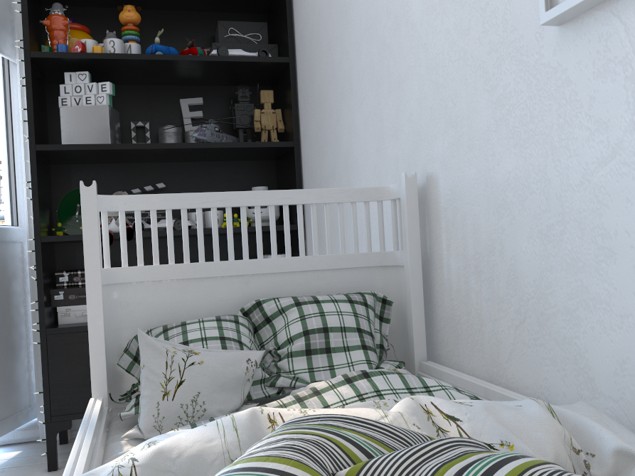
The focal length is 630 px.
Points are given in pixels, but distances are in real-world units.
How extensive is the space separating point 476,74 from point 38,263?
1556mm

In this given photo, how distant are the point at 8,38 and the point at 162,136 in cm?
72

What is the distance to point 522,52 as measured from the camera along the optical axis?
0.98m

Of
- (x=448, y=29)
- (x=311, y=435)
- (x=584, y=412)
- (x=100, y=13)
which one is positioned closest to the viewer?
(x=311, y=435)

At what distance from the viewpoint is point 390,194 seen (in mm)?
1384

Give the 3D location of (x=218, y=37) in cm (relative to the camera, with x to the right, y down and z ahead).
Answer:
(-38, -77, 243)

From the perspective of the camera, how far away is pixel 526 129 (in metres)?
0.98

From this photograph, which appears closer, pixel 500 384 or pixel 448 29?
pixel 500 384

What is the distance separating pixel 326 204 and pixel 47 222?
1.28 meters

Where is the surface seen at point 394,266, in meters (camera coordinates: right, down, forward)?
(0.17, 0.06, 1.39)

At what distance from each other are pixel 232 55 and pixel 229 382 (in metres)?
1.54

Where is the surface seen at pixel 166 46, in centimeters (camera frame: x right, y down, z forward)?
(-54, -69, 227)

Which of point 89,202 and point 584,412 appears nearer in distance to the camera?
point 584,412

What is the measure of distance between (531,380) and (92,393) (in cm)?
76

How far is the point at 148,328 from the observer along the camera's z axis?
1273 millimetres

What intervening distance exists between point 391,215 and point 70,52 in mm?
1282

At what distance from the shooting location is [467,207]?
1162 mm

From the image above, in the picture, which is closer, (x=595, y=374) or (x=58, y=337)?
(x=595, y=374)

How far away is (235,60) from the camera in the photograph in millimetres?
2237

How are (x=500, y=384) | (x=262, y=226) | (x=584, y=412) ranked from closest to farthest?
(x=584, y=412) → (x=500, y=384) → (x=262, y=226)

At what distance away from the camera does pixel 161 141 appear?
2392 mm

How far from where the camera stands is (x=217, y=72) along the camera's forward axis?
2359 millimetres

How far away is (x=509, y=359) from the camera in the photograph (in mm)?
1052
